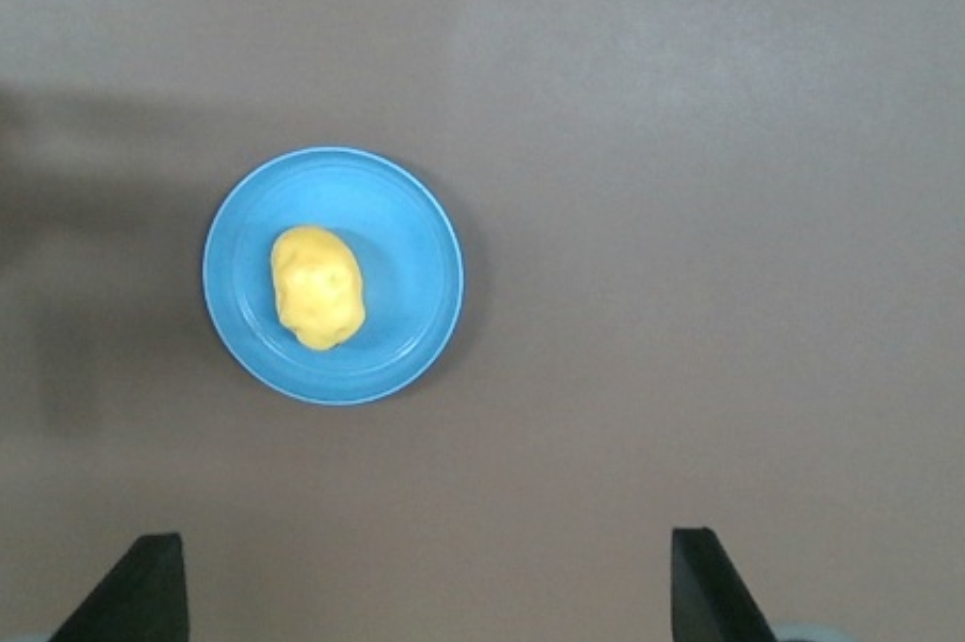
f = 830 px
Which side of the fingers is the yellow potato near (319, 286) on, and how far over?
Left by 103 millimetres.

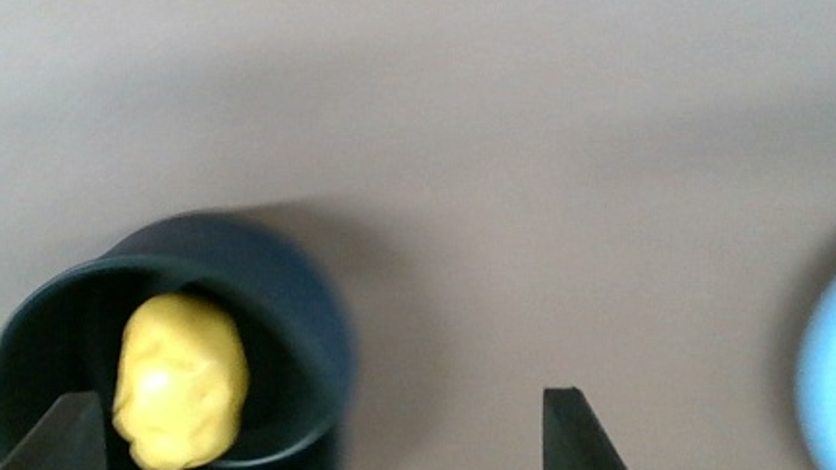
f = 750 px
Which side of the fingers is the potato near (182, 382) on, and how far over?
Left by 79 millimetres.

